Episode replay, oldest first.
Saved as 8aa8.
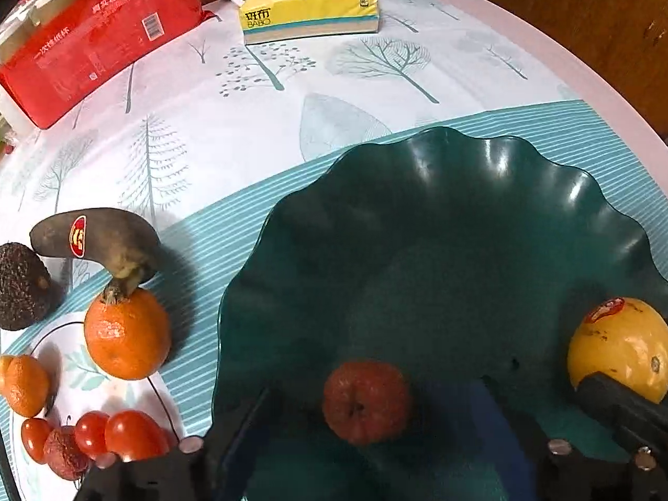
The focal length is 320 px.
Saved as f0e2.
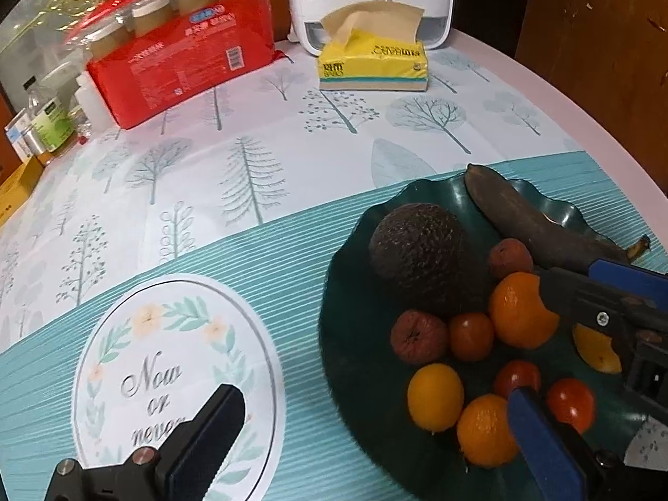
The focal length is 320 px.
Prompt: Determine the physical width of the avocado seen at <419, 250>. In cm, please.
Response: Approximately 5.4 cm.

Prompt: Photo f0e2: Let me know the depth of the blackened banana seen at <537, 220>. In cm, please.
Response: Looks like 20.2 cm.

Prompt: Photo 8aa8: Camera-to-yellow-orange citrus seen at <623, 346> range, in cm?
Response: The yellow-orange citrus seen at <623, 346> sits about 8.9 cm away.

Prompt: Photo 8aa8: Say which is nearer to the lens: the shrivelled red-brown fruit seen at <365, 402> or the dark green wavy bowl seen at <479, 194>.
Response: The shrivelled red-brown fruit is nearer the lens.

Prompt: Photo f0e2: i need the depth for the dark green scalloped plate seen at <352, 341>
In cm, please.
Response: I'd say 18.4 cm.

